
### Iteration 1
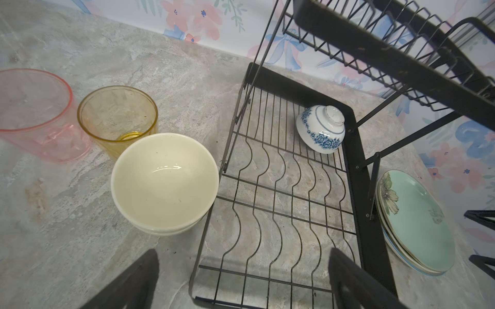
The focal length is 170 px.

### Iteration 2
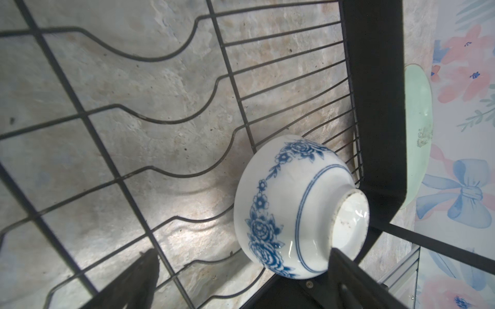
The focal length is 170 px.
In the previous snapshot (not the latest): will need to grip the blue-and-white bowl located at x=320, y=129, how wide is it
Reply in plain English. It measures about 10.4 centimeters.
